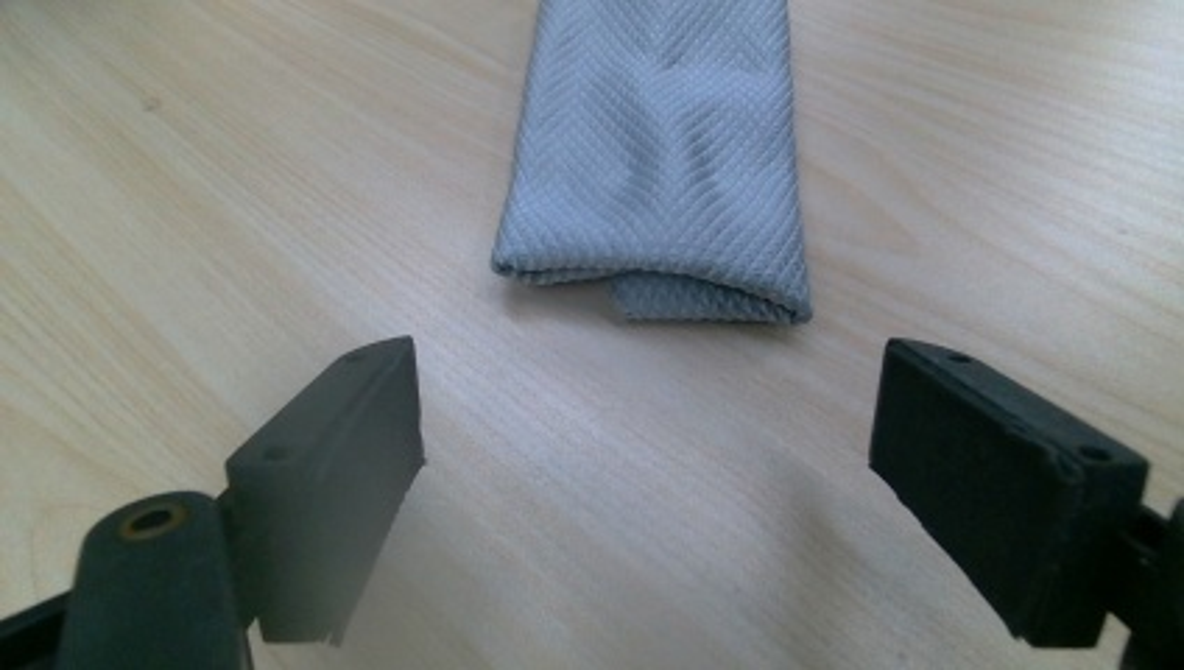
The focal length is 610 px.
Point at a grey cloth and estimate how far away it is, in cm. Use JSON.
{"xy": [652, 202], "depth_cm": 13.7}
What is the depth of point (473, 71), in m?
0.190
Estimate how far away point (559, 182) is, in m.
0.153
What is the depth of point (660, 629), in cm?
10.8
